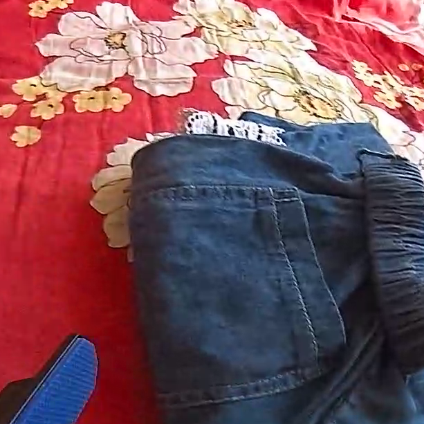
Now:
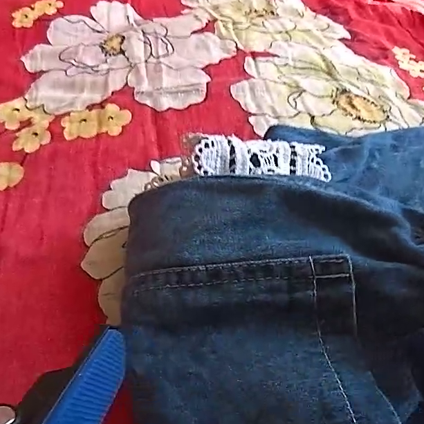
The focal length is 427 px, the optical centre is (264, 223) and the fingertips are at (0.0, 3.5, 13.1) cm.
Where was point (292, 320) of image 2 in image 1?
[258, 230]
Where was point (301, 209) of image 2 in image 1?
[264, 158]
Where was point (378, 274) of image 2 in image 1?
[318, 200]
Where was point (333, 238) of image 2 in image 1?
[286, 179]
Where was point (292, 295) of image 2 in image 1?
[258, 209]
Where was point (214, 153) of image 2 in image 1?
[201, 123]
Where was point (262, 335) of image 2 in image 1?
[235, 240]
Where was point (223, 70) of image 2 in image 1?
[207, 69]
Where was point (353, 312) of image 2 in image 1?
[305, 223]
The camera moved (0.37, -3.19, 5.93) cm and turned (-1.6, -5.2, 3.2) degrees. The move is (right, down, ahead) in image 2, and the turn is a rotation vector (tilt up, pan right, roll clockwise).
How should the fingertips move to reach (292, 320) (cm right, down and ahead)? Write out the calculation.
Same point in image 1: (258, 230)
Lens distortion: small
Without the rotation = (258, 230) rotated by (1.6, 5.2, -3.2) degrees = (297, 217)
Shift in y = 217 - 320 = -103 px
Pixels from centre = 217 - 223 = -6 px
Depth = (focal length * move down - pixels from centre * move ahead) / shift = (427 * (-3.19) - (-6) * 5.93) / (-103) = (-1362.13 - (-35.58)) / (-103) = -1326.55 / (-103) = 12.9 cm
Right of the camera = (x - centre x) * depth / focal length = (292 - 264) * 12.9 / 427 = 0.8 cm
Down from the camera = (y - centre y) * depth / focal length = (320 - 223) * 12.9 / 427 = 2.9 cm
Offset = (right, down, depth) - fingertips = (0.8, 2.9, 12.9) - (0.0, 3.5, 13.1) = (0.8, -0.6, -0.2) cm
Between the fingers? yes
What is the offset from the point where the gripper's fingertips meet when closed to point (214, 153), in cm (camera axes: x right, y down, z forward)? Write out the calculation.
Same point in image 1: (201, 123)
Lens distortion: small
Without the rotation = (201, 123) rotated by (1.6, 5.2, -3.2) degrees = (234, 114)
Shift in y = 114 - 153 = -39 px
Pixels from centre = 114 - 223 = -109 px
Depth = (focal length * move down - pixels from centre * move ahead) / shift = (427 * (-3.19) - (-109) * 5.93) / (-39) = (-1362.13 - (-646.37)) / (-39) = -715.76 / (-39) = 18.4 cm
Right of the camera = (x - centre x) * depth / focal length = (214 - 264) * 18.4 / 427 = -2.2 cm
Down from the camera = (y - centre y) * depth / focal length = (153 - 223) * 18.4 / 427 = -3.0 cm
Offset = (right, down, depth) - fingertips = (-2.2, -3.0, 18.4) - (0.0, 3.5, 13.1) = (-2.2, -6.5, 5.3) cm
Between the fingers? no
